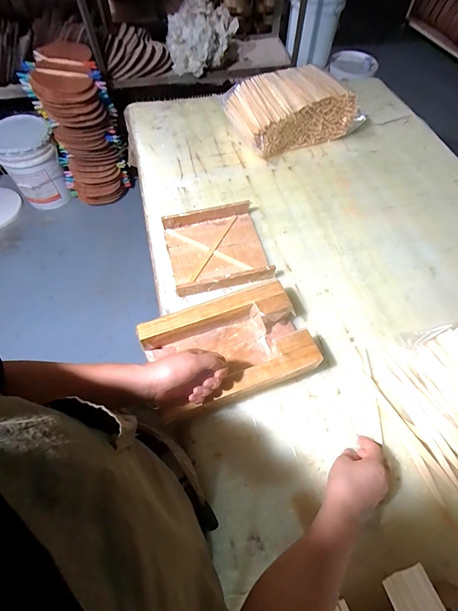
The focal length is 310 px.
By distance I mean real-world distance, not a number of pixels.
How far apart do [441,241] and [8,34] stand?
5.729ft

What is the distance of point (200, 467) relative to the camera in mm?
484

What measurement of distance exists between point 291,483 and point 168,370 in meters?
0.261

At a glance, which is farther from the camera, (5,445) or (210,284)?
(210,284)

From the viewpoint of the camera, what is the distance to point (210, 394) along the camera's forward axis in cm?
47.1

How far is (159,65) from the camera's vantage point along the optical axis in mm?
1422

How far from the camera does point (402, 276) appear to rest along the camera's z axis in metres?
0.662

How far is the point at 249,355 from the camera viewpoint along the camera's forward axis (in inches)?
22.06

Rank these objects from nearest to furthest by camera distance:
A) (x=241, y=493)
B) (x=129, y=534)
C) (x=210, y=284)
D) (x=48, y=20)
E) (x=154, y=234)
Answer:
(x=129, y=534) → (x=241, y=493) → (x=210, y=284) → (x=154, y=234) → (x=48, y=20)

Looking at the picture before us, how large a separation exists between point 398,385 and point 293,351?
0.199 metres

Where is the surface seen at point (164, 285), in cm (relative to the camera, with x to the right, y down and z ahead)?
(-13.3, -4.2, 64.9)

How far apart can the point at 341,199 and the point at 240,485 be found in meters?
0.662

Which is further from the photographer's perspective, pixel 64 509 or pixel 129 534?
pixel 129 534

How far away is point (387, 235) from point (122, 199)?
5.036 feet

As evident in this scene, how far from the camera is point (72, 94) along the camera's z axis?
50.96 inches

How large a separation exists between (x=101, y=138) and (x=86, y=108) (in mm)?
157

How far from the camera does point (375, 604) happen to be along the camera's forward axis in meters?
0.406

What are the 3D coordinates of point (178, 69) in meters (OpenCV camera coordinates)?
(-0.233, -1.093, 1.442)

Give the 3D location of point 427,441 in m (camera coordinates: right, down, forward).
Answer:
(0.320, 0.219, 0.502)

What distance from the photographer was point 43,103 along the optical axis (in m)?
1.309

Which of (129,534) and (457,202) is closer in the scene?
(129,534)

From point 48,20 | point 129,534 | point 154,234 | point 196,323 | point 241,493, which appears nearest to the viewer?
point 129,534

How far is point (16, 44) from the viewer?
1296 mm
